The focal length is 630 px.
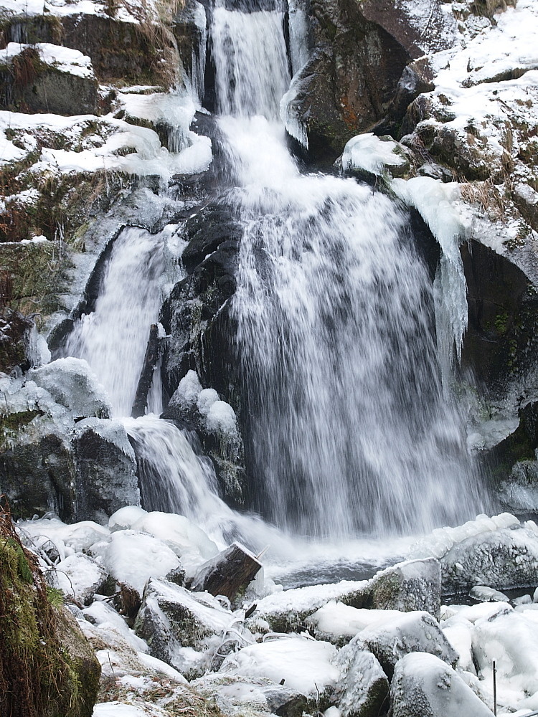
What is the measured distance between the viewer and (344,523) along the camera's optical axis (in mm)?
6508

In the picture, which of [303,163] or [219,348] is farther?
[303,163]

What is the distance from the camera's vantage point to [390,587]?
11.8 feet

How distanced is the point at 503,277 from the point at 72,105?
20.2 ft

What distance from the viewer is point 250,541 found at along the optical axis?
19.3ft

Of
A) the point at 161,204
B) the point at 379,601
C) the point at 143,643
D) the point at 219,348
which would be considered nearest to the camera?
the point at 143,643

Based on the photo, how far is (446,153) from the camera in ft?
26.5

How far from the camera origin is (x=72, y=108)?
8.70m

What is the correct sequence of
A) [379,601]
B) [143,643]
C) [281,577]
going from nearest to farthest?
[143,643] < [379,601] < [281,577]

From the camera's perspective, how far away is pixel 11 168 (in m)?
7.48

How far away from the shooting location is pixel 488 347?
7.14 metres

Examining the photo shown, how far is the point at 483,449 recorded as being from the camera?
7.11 meters

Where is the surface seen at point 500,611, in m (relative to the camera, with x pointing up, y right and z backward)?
(-1.43, 1.31, -3.56)

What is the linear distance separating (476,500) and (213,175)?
19.1ft

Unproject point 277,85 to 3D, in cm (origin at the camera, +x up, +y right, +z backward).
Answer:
(478, 14, -1104)

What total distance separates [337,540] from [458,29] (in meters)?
7.98

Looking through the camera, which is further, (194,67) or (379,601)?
(194,67)

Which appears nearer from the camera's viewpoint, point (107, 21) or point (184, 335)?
point (184, 335)

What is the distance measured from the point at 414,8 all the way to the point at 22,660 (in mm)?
10717

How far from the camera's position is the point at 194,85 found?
35.3ft

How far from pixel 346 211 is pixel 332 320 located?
1.61 m

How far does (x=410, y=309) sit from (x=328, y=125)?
13.7 feet

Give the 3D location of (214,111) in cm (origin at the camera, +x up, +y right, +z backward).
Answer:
(424, -93, -1081)
